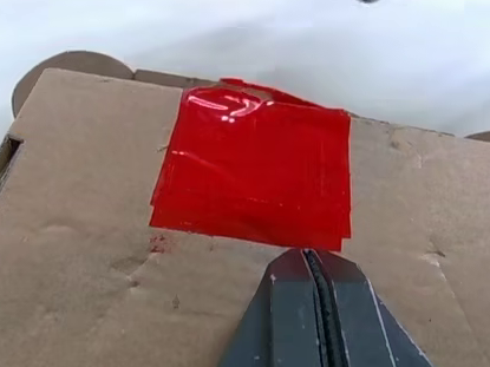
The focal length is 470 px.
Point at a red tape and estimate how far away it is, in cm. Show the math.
Pixel: (255, 170)
Edge pixels: (168, 148), (348, 177)
Span in pixels = √((348 − 168)² + (177 − 148)²) = 182 px
Physical span ≈ 4.7 cm
Distance from the camera = focal length × physical span ÷ span in pixels = 470 × 4.7 ÷ 182 = 12.1 cm
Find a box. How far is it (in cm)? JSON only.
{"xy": [66, 326], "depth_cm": 9.0}
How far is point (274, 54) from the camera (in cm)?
25.0
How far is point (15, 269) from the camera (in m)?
0.096
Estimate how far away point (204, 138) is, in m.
0.121
